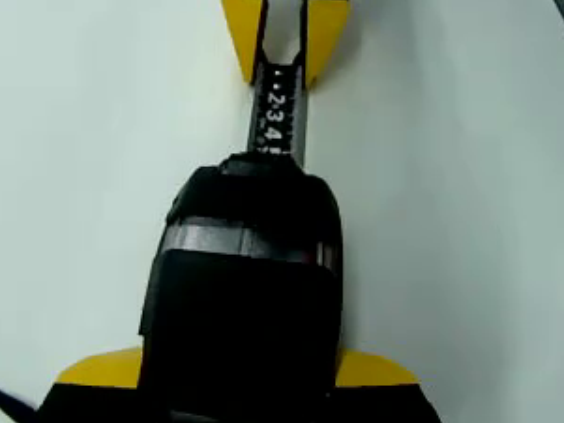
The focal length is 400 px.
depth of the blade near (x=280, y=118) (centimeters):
18.9
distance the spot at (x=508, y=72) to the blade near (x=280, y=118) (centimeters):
17.3
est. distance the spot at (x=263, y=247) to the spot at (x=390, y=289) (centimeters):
11.1
